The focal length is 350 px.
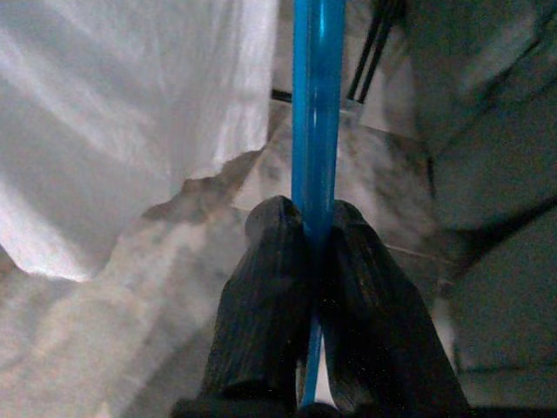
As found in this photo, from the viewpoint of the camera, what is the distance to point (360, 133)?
34.57 inches

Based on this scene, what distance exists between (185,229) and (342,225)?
0.70 meters

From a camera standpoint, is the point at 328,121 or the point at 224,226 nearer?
the point at 328,121

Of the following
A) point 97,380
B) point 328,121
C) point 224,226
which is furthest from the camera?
point 224,226

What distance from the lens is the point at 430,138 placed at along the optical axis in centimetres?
78.4

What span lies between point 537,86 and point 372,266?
59.5cm

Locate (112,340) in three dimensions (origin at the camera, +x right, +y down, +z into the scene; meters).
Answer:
(-0.302, 0.247, 0.642)

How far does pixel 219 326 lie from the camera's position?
0.199 ft

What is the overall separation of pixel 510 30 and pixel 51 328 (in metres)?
0.89

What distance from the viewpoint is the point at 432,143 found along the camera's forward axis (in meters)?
0.78

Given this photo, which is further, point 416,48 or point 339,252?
point 416,48

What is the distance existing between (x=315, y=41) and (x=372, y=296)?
4.7 centimetres

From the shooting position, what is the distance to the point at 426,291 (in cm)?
74.8

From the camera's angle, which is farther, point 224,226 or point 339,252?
point 224,226

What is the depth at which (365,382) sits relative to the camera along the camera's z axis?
0.06 metres

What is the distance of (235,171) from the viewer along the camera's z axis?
2.661 ft

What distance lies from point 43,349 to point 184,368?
250mm

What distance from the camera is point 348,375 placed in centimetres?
6.6

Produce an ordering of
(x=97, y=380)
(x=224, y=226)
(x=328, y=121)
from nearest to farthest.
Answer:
1. (x=328, y=121)
2. (x=97, y=380)
3. (x=224, y=226)

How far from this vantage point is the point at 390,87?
936 millimetres

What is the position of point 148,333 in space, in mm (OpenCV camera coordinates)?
(-241, 238, 653)

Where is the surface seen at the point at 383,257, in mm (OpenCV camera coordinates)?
(20, 10, 69)

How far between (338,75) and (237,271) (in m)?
0.04
